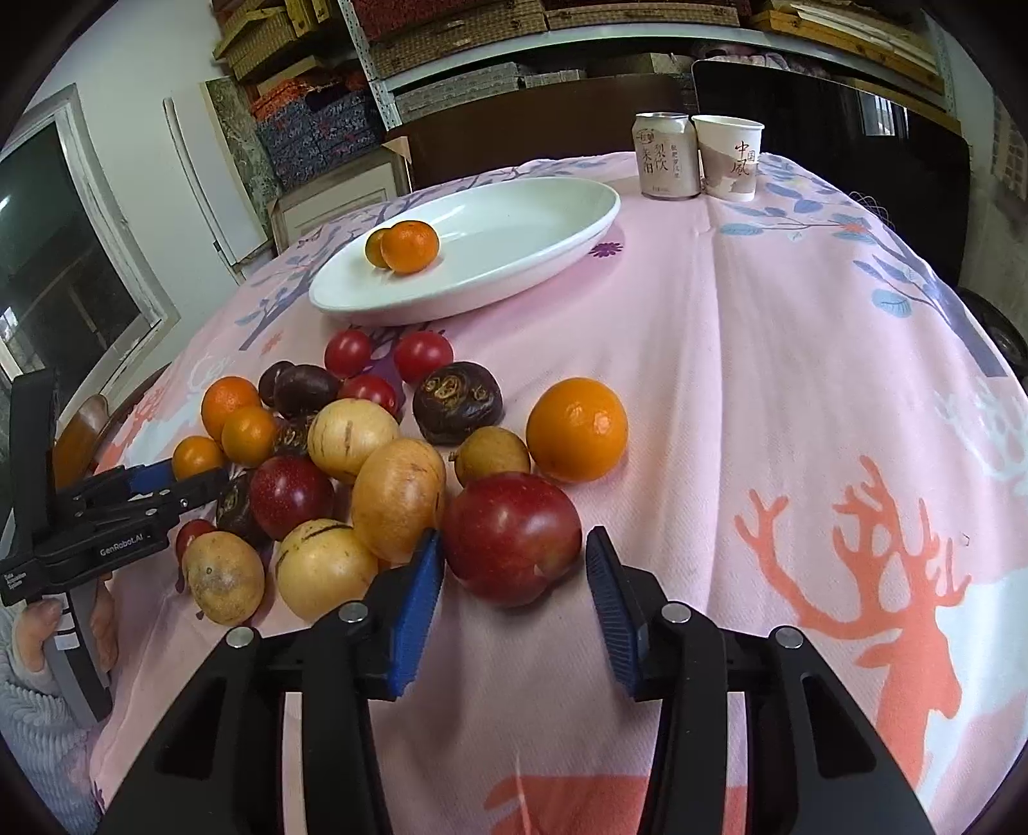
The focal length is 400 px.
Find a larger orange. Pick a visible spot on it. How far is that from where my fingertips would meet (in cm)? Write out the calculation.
Where the fingertips would meet: at (519, 548), depth: about 12.9 cm
Larger orange: at (576, 428), depth: about 12.9 cm
Ahead = object depth - fingertip depth = 12.9 - 12.9 = 0.0 cm
Right of the fingertips: about 1.8 cm
Down from the fingertips: about -4.0 cm
Total distance = sqrt(ahead^2 + right^2 + down^2) = sqrt(0.0^2 + 1.8^2 + (-4.0)^2) = 4.4 cm
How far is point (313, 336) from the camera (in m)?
0.286
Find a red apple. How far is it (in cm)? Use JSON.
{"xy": [511, 537], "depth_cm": 10.1}
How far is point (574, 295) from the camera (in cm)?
23.1
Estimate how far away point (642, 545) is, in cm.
12.1
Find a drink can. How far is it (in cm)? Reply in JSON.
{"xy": [664, 154], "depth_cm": 28.5}
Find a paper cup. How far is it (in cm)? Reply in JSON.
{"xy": [728, 157], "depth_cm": 25.8}
